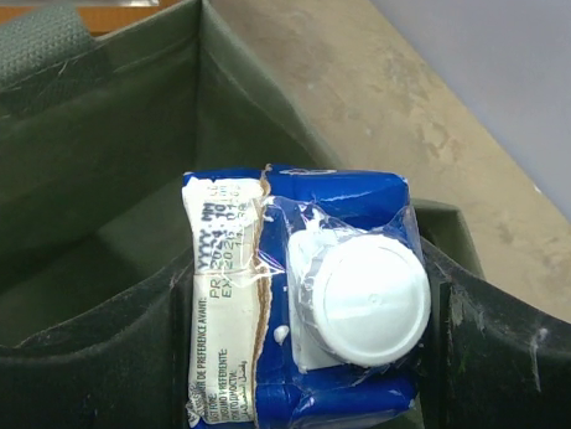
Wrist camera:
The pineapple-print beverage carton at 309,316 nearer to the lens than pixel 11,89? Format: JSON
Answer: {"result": true}
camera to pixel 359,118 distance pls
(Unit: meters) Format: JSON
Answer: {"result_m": 0.504}
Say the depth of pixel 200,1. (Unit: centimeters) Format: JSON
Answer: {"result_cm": 18.2}
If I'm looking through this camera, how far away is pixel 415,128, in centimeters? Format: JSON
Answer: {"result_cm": 51.3}
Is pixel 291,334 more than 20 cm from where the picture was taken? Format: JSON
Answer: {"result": false}
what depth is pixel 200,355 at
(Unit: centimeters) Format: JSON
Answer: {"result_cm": 10.7}
